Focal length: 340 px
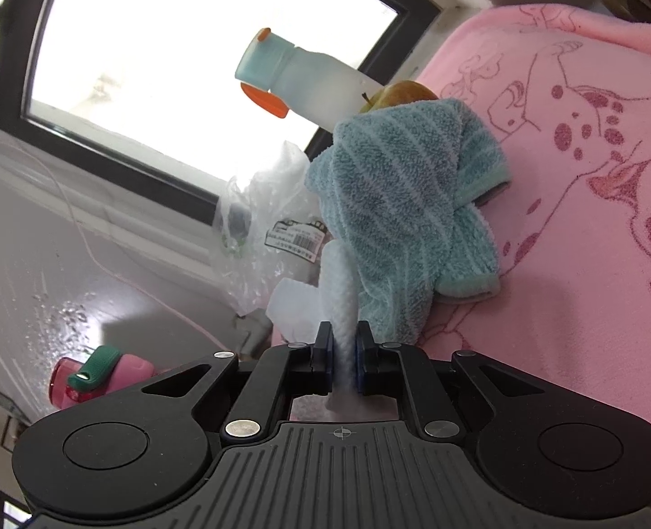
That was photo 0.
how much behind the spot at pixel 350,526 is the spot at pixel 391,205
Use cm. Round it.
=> 12 centimeters behind.
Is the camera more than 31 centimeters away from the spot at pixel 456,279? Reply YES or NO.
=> NO
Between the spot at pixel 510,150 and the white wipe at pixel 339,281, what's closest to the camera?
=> Pretty sure it's the white wipe at pixel 339,281.
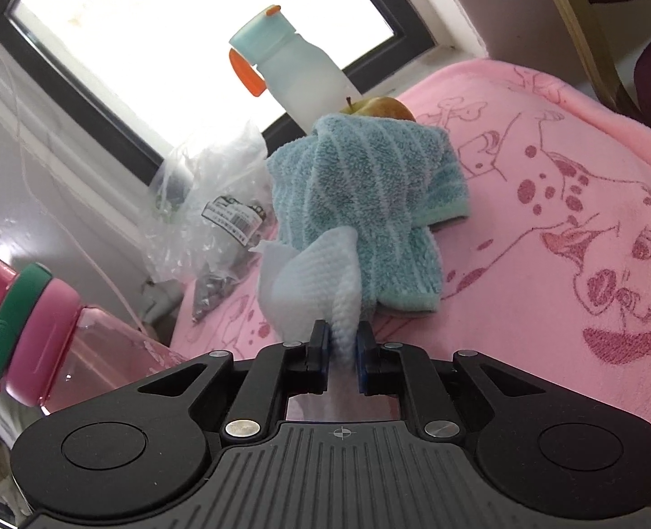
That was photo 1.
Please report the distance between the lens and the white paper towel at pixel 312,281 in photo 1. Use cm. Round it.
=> Its depth is about 14 centimeters.
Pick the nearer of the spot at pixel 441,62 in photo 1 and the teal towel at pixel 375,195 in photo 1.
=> The teal towel at pixel 375,195 in photo 1 is closer to the camera.
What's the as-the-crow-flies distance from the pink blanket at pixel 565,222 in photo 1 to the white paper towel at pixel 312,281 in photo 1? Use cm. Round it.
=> Looks like 12 centimeters.
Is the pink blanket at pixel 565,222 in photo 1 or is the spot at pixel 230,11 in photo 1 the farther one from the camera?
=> The spot at pixel 230,11 in photo 1 is farther.
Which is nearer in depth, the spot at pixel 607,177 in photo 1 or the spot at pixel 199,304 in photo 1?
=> The spot at pixel 607,177 in photo 1, by the look of it.
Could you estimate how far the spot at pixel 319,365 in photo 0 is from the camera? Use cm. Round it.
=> Its depth is about 9 centimeters.
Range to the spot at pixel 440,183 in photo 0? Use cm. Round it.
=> Roughly 15 centimeters from the viewpoint.
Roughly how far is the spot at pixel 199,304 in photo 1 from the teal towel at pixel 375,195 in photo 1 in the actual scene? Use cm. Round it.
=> The distance is about 25 centimeters.
